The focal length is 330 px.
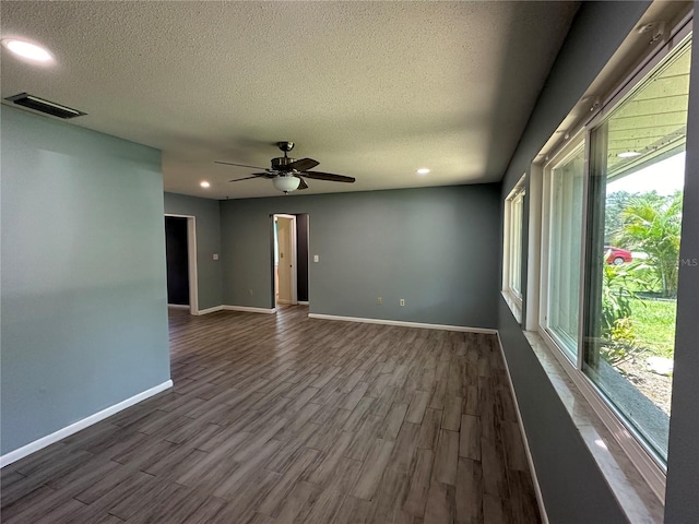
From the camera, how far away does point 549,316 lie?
7.43 ft

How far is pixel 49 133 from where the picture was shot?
239 centimetres

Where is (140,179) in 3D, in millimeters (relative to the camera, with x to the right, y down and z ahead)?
(-1923, -758, 3039)

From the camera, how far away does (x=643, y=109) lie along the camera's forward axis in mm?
1109

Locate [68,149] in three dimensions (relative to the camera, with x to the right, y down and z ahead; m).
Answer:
(-2.13, -0.85, 2.50)

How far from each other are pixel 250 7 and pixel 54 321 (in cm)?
255

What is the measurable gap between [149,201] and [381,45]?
263cm

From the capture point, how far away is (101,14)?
131 centimetres

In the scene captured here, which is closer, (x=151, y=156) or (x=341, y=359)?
(x=151, y=156)

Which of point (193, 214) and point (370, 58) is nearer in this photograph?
point (370, 58)

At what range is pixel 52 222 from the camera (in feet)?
7.92

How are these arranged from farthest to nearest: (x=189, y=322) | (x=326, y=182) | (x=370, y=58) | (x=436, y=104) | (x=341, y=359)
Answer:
(x=189, y=322) → (x=326, y=182) → (x=341, y=359) → (x=436, y=104) → (x=370, y=58)

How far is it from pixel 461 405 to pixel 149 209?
3.40m

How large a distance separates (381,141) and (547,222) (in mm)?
1497

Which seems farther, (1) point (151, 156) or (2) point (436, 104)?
(1) point (151, 156)

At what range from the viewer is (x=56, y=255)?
243 centimetres

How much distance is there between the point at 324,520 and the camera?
5.67ft

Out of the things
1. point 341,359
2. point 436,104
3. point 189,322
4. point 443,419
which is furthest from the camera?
point 189,322

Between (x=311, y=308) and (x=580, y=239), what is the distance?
17.0 ft

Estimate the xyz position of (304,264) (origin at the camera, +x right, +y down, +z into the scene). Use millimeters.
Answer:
(-1067, 64, 7781)

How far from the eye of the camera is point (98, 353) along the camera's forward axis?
272cm

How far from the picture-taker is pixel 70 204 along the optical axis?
2.52 metres

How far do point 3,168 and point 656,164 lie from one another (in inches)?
134
